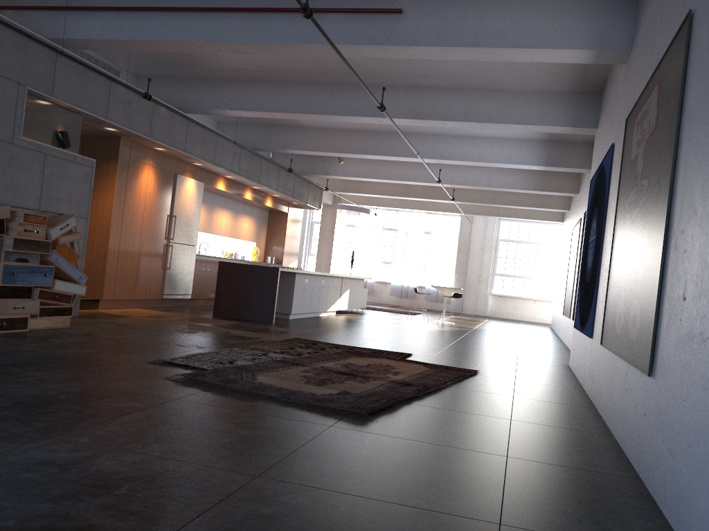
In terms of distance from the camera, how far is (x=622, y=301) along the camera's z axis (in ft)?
15.6

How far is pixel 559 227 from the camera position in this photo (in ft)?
75.3

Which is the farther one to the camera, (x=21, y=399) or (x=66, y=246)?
(x=66, y=246)

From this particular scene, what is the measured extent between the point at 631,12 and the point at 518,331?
10.8 metres

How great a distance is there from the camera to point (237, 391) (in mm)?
4612

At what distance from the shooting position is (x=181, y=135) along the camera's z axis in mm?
10254

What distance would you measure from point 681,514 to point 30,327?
21.0ft

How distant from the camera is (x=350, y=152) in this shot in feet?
41.6

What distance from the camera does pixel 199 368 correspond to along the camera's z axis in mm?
5349

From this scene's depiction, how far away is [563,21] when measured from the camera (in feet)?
20.2

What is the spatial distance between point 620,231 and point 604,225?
1292mm

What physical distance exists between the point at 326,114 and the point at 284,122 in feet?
10.4

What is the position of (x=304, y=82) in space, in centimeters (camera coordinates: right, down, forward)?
(-122, -316, 985)

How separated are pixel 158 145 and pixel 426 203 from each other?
40.3ft

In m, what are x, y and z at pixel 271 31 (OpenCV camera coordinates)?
(-1.24, -2.79, 6.90)

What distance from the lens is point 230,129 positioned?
1332 centimetres

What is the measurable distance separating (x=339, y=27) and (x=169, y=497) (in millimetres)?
5614

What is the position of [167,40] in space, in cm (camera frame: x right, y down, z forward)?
(-250, -280, 720)

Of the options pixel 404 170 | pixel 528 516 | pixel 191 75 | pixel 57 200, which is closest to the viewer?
pixel 528 516

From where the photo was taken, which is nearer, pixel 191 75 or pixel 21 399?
pixel 21 399

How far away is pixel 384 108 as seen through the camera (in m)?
8.33

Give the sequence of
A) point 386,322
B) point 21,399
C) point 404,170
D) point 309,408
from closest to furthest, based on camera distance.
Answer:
point 21,399 < point 309,408 < point 386,322 < point 404,170
